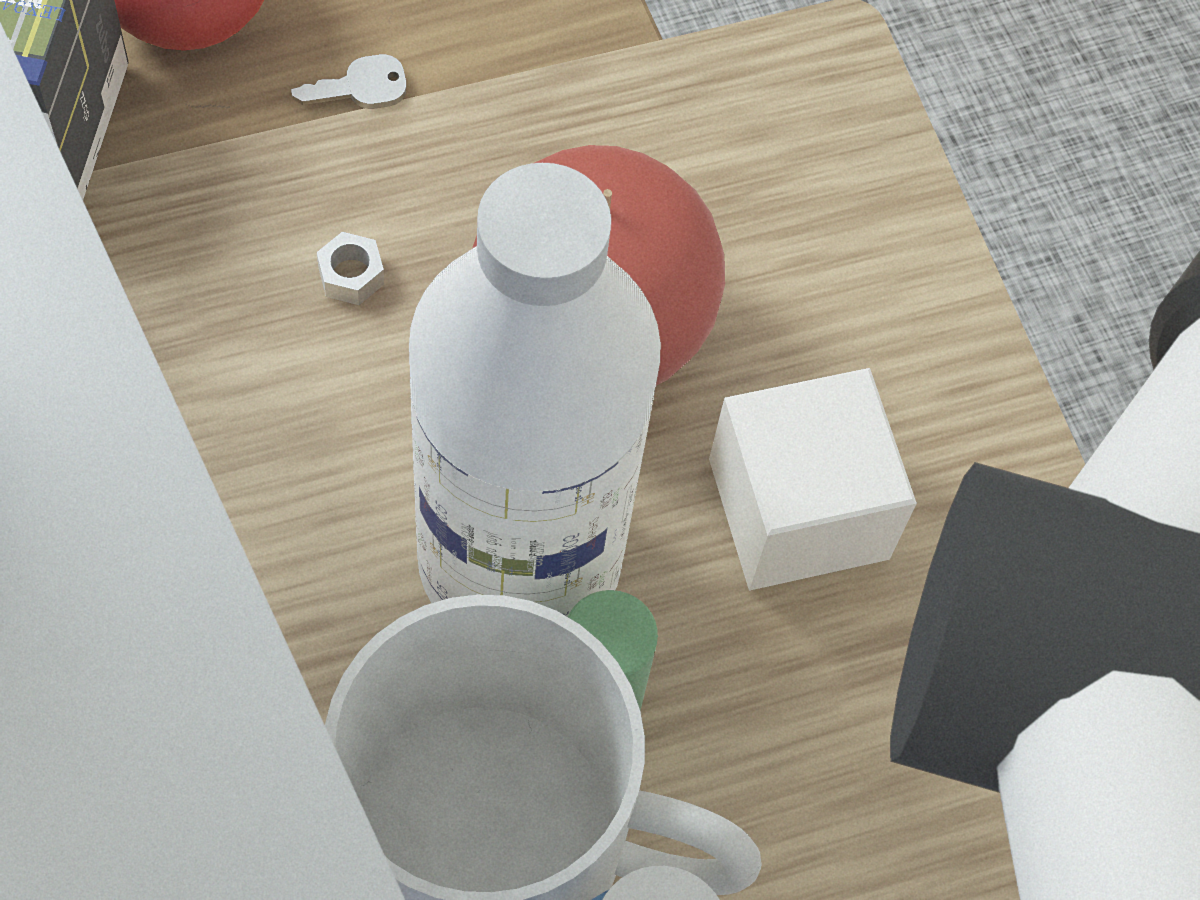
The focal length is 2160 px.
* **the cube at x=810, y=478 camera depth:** 62.8 centimetres
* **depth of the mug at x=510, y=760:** 62.9 centimetres
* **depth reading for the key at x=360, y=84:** 72.7 centimetres
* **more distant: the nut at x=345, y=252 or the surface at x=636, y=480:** the nut at x=345, y=252
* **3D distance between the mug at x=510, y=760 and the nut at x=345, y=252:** 17.8 centimetres
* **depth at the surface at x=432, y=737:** 63.1 centimetres
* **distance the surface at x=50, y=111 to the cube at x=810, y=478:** 25.4 centimetres
